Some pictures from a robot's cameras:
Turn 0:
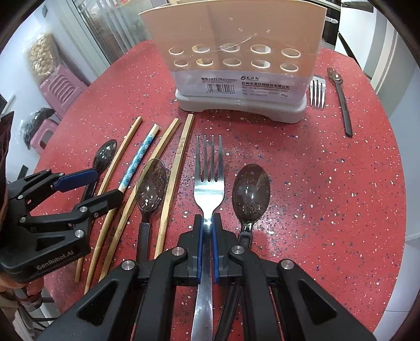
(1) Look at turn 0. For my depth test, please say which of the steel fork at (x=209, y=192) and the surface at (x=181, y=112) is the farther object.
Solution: the surface at (x=181, y=112)
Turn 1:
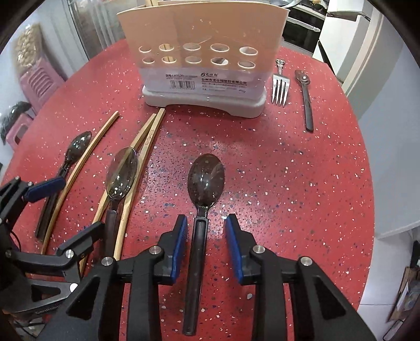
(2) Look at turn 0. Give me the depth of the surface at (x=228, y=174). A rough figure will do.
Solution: 144 mm
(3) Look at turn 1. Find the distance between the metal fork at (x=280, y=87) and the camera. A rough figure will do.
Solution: 184 mm
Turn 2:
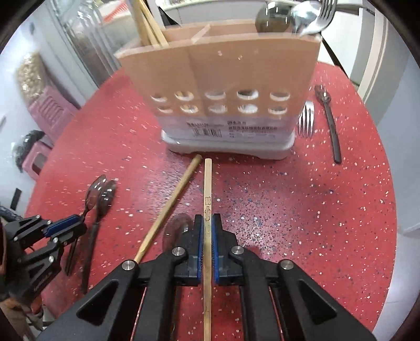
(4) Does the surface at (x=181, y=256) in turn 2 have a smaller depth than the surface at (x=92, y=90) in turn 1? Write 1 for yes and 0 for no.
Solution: 1
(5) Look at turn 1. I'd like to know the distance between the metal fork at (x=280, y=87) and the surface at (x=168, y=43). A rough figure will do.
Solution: 161 mm
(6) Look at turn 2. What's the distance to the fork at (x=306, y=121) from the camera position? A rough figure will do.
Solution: 178 mm
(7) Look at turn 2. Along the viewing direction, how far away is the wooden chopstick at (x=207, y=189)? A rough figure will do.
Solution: 129 mm
